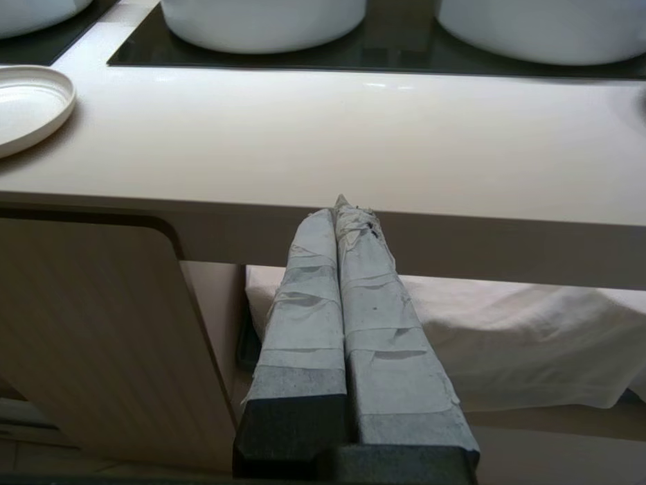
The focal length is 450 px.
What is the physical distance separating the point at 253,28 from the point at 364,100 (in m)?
0.19

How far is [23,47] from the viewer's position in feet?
2.10

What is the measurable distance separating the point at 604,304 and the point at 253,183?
0.55m

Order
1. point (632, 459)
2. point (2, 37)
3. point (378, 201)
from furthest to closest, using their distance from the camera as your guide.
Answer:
point (632, 459) → point (2, 37) → point (378, 201)

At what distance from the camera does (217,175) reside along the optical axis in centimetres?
43.4

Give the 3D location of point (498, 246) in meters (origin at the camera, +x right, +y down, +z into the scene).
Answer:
(0.163, 0.004, 0.420)

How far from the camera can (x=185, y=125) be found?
19.58 inches

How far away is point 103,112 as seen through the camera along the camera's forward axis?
0.51 meters

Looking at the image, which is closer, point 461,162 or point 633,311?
point 461,162

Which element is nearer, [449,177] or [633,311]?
[449,177]

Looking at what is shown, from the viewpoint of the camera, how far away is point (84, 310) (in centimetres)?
56.5

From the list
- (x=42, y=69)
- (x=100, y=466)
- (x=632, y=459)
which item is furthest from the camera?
(x=100, y=466)

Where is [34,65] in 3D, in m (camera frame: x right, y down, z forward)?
(-0.370, -0.227, 0.546)

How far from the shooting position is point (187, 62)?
1.994 ft

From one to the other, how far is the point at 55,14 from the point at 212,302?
52.3 cm

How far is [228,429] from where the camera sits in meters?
0.83

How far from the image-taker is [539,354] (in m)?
0.71

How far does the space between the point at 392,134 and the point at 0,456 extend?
4.198 feet

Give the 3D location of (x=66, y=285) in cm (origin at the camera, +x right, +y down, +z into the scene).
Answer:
(-31.5, 5.2, 52.5)

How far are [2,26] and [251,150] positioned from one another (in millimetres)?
499

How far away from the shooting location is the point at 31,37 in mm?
669

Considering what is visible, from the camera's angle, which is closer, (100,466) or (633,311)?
(633,311)

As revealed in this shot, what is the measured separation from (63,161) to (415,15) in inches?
22.52
